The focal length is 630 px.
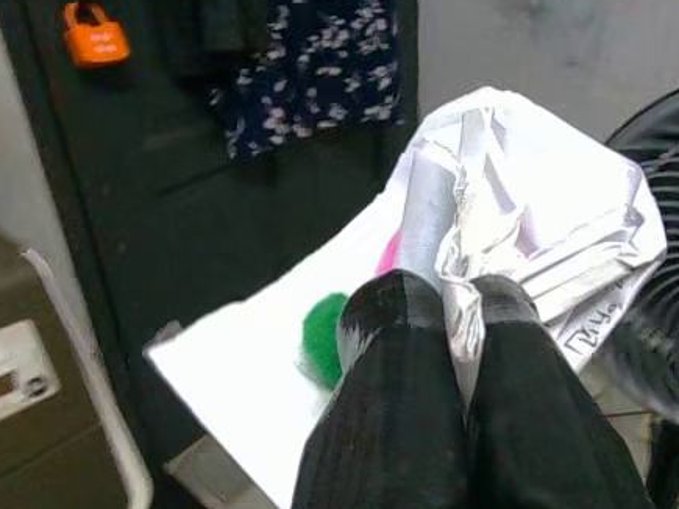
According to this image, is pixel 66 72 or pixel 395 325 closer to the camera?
pixel 395 325

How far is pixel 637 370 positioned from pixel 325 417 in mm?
442

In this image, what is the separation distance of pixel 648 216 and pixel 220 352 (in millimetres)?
87

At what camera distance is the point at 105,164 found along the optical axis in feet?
2.977

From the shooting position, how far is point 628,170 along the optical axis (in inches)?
4.71

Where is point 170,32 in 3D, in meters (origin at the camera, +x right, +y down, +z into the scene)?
(-0.230, -0.306, 0.904)

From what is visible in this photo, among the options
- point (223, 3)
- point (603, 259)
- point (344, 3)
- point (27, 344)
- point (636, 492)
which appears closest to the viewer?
point (636, 492)

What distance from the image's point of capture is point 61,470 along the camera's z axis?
1.331 feet

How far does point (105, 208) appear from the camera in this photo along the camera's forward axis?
0.923m

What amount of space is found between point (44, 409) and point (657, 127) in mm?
420

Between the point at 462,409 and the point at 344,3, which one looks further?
the point at 344,3

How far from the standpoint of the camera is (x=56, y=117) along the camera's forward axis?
0.846 metres

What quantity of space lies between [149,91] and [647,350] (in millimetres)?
747

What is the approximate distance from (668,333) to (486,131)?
0.379m

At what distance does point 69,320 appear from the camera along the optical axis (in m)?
0.412

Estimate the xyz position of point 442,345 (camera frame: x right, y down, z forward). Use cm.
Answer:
(1.2, 1.1, 7.4)

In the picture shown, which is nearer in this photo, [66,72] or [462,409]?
[462,409]

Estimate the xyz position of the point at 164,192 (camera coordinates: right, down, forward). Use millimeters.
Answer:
(-261, -93, 984)

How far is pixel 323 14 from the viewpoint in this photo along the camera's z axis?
41.95 inches

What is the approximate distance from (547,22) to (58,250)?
897 mm

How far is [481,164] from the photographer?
0.393 feet

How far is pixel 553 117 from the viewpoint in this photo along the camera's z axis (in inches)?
4.93

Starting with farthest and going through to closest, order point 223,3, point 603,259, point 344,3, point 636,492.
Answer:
point 344,3
point 223,3
point 603,259
point 636,492
